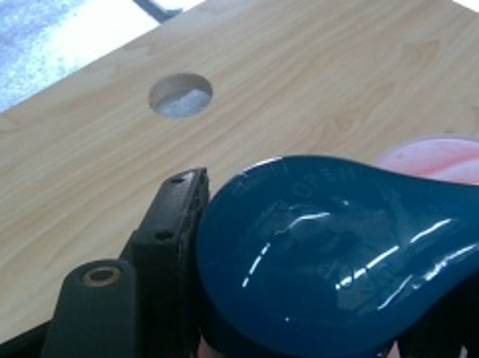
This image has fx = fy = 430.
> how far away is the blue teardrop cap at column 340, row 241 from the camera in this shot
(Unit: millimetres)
About 74 mm.
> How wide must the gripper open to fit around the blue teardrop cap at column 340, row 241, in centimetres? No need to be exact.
About 5 cm.
